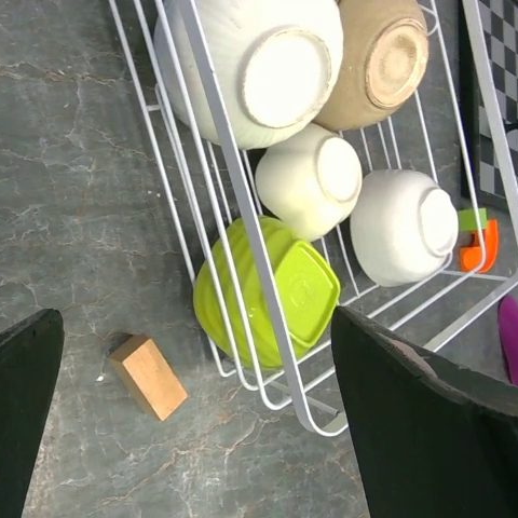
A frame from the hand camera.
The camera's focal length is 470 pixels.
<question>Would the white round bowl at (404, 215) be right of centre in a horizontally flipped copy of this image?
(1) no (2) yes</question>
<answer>(1) no</answer>
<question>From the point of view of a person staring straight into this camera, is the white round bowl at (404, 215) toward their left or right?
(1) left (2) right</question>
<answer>(1) left</answer>
